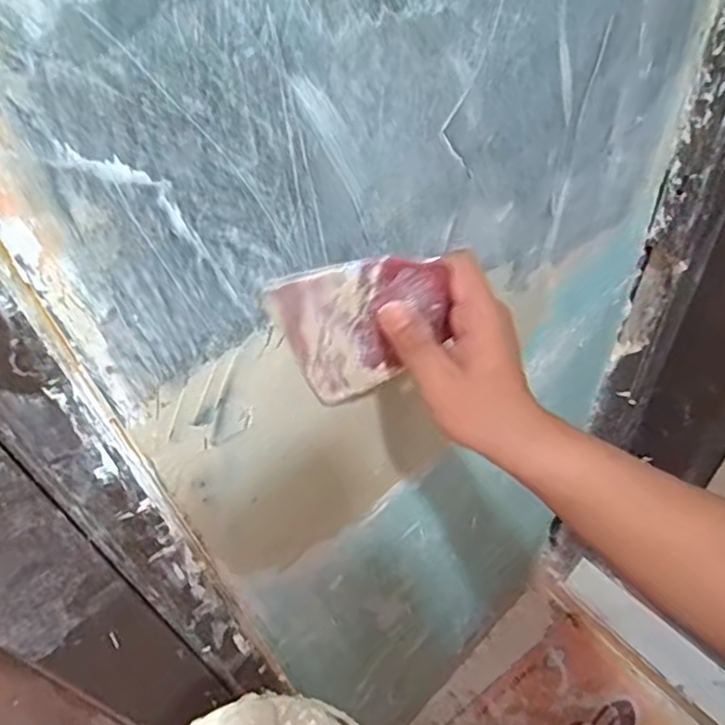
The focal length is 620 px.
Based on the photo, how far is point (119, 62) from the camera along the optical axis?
0.712ft

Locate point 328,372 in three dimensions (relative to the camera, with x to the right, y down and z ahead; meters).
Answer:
(-0.022, 0.005, 0.400)

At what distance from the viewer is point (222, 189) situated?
27.8 centimetres

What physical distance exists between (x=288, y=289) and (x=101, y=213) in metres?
0.11

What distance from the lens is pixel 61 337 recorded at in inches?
10.54

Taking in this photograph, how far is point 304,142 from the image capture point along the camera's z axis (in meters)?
0.29

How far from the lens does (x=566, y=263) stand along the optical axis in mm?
588

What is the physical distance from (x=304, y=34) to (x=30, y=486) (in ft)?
0.83

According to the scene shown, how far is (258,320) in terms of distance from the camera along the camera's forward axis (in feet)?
1.13

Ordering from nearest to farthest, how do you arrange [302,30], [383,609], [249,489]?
[302,30], [249,489], [383,609]

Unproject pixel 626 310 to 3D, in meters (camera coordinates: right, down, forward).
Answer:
(0.338, -0.069, 0.788)

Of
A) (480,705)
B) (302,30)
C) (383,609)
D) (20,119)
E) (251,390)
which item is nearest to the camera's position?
(20,119)

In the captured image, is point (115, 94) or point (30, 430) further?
point (30, 430)

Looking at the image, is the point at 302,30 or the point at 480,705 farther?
the point at 480,705

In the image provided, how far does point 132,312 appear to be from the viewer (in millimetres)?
284

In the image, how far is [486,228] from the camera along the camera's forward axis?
0.45 m

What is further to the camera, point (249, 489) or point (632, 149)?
point (632, 149)

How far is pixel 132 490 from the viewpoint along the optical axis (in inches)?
14.00

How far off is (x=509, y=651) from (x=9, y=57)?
4.769 ft

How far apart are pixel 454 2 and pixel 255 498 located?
0.34 meters

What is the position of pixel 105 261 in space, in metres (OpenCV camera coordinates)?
(-0.109, -0.043, 0.260)

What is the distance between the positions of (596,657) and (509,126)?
50.54 inches

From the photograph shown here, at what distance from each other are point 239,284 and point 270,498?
0.20m
